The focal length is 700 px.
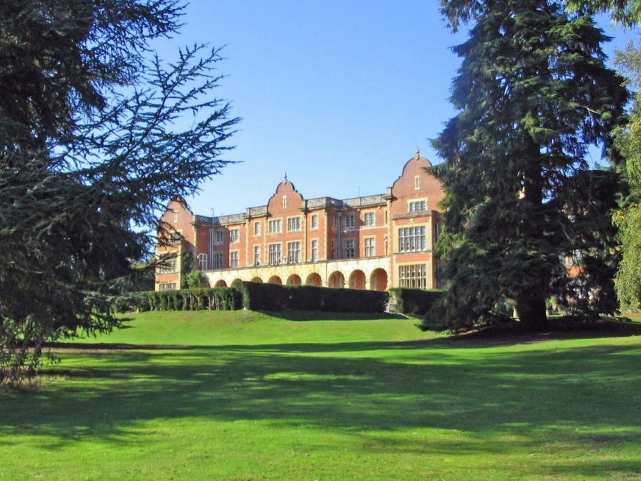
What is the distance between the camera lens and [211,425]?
983cm

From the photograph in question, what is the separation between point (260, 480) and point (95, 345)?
20.3 metres

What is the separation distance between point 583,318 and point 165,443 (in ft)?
74.1

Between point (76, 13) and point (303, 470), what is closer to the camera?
point (303, 470)

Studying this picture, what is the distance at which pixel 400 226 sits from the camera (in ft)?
197

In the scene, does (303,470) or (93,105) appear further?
(93,105)

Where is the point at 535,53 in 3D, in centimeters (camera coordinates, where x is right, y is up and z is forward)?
(833, 721, 2774)

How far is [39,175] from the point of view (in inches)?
291

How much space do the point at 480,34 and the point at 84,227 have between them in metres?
25.3

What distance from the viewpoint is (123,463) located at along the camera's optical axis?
742 cm

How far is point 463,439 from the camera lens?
9.30 metres

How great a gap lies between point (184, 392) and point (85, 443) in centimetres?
473

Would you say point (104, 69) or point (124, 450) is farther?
point (104, 69)

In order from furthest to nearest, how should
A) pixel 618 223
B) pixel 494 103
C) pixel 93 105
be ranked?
pixel 494 103 → pixel 618 223 → pixel 93 105

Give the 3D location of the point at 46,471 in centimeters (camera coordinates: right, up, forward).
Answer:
(-275, -233, 696)

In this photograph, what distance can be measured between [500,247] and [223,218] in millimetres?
52042

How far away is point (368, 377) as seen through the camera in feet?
50.9

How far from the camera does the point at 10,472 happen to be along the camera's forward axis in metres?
6.89

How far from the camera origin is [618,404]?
39.9 feet

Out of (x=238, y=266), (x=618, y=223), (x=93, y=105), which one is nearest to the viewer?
(x=93, y=105)

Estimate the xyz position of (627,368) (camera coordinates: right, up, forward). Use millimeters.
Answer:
(7012, -2938, 16226)

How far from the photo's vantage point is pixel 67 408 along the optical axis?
1115 cm

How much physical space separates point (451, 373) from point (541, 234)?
12607 mm
